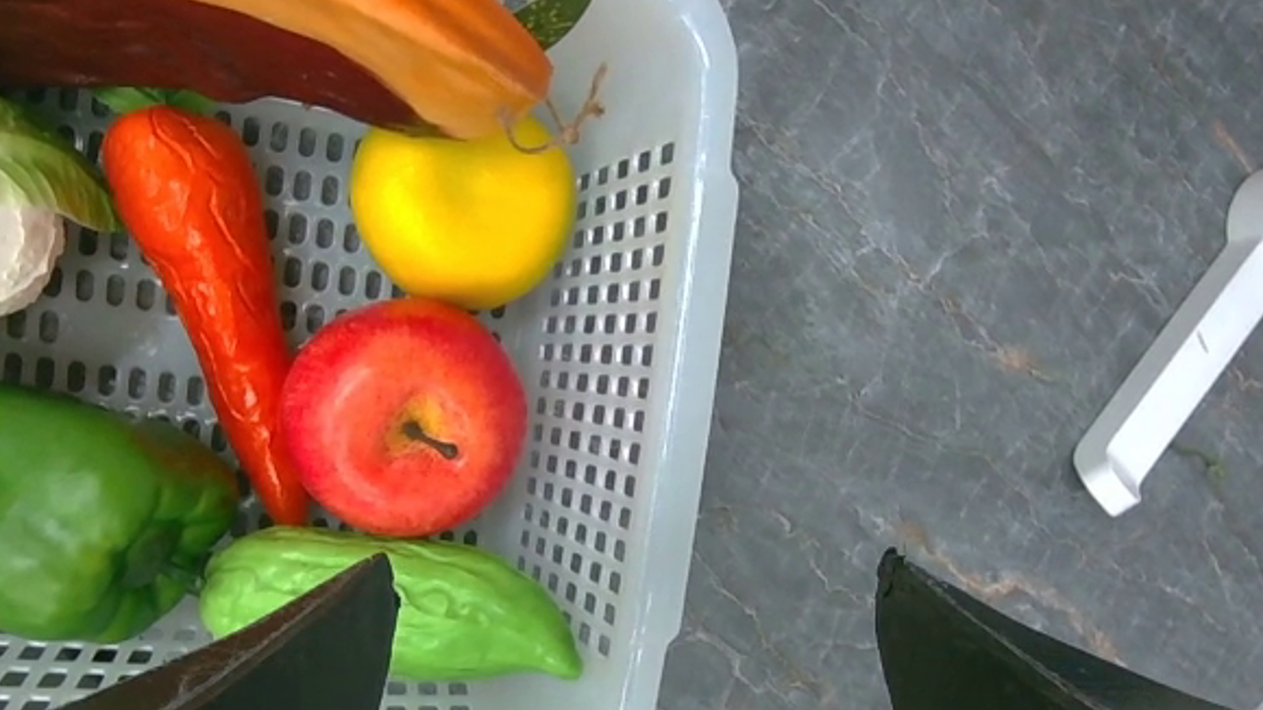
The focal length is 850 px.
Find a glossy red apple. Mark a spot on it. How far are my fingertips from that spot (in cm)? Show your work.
Where the fingertips would meet: at (633, 586), depth ≈ 14.9 cm
Glossy red apple: at (403, 406), depth ≈ 26.1 cm
Forward = object depth - fingertip depth = 26.1 - 14.9 = 11.2 cm
Right of the fingertips ≈ -7.2 cm
Down from the fingertips ≈ -4.0 cm
Distance = √(forward² + right² + down²) = √(11.2² + (-7.2)² + (-4.0)²) = 13.9 cm
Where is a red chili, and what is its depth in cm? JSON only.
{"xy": [181, 177], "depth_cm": 26.1}
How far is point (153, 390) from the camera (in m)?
0.302
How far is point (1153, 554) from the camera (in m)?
0.451
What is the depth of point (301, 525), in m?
0.290
